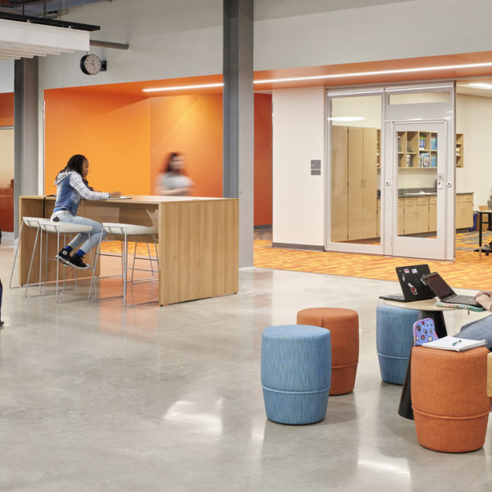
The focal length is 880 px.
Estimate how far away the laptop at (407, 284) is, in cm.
456.2
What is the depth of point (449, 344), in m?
4.117
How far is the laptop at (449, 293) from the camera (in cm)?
437.9
